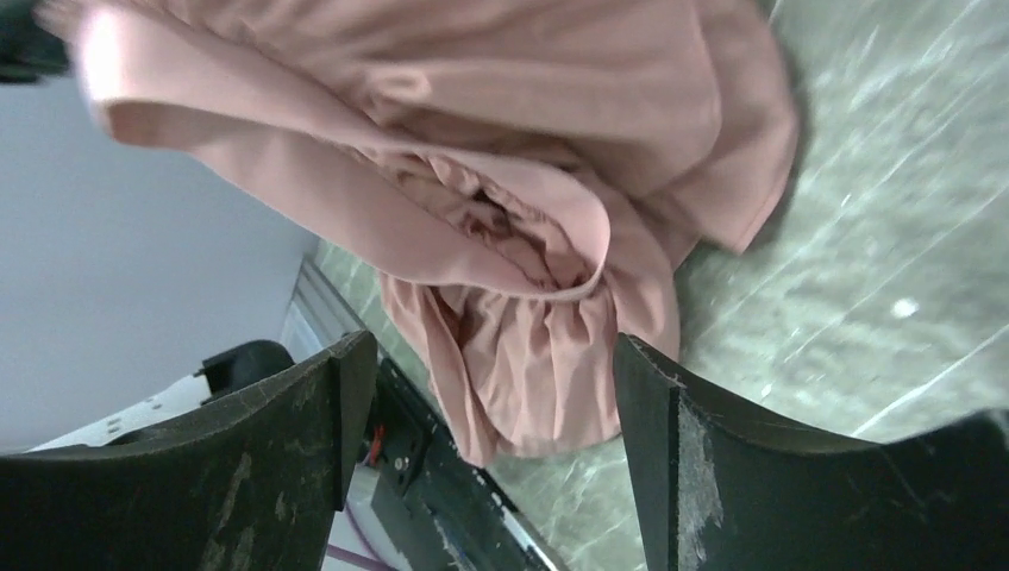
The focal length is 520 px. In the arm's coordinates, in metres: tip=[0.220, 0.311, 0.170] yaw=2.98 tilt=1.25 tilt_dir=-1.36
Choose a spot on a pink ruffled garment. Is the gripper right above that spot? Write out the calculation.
Pink ruffled garment: pixel (516, 143)
Where the gripper would land: (747, 369)
Gap right in the image ≈ -0.057 m
Gap up in the image ≈ 0.108 m
Image right, in the arm's axes = (cos(yaw), sin(yaw)) = (cos(2.98), sin(2.98)) = (-0.987, 0.161)
Image up, in the arm's axes = (-sin(yaw), cos(yaw)) = (-0.161, -0.987)
Move = gap right · image right + gap up · image up = -0.057 · (-0.987, 0.161) + 0.108 · (-0.161, -0.987) = (0.039, -0.116) m
Goal = tip + move = (0.220, 0.311) + (0.039, -0.116) = (0.259, 0.195) m
Distance to move = √(0.039² + (-0.116)²) = 0.122 m
Lined up (within 0.02 m)? 0.122 ≥ 0.02, so no
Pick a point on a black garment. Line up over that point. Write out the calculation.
Black garment: pixel (32, 50)
Where the gripper would land: (747, 369)
Gap right in the image ≈ -0.169 m
Gap up in the image ≈ 0.130 m
Image right, in the arm's axes = (cos(yaw), sin(yaw)) = (cos(2.98), sin(2.98)) = (-0.987, 0.161)
Image up, in the arm's axes = (-sin(yaw), cos(yaw)) = (-0.161, -0.987)
Move = gap right · image right + gap up · image up = -0.169 · (-0.987, 0.161) + 0.130 · (-0.161, -0.987) = (0.146, -0.156) m
Goal = tip + move = (0.220, 0.311) + (0.146, -0.156) = (0.366, 0.155) m
Distance to move = √(0.146² + (-0.156)²) = 0.214 m
Already lined up (within 0.02 m)? 0.214 ≥ 0.02, so no
